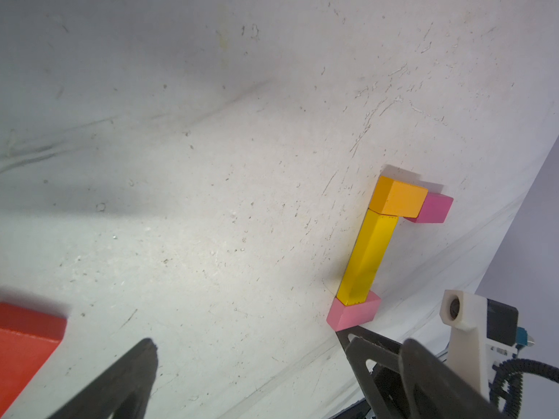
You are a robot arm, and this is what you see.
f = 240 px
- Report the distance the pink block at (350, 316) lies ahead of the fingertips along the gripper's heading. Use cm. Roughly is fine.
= 12
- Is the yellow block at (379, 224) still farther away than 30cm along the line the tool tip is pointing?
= no
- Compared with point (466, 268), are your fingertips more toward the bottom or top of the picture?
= bottom
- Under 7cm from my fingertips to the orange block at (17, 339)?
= no
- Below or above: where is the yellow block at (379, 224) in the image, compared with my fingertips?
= above
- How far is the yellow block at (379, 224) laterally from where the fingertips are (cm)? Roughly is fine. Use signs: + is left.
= -9
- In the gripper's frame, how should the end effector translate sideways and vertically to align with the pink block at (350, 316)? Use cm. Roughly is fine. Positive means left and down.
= [-7, 11]
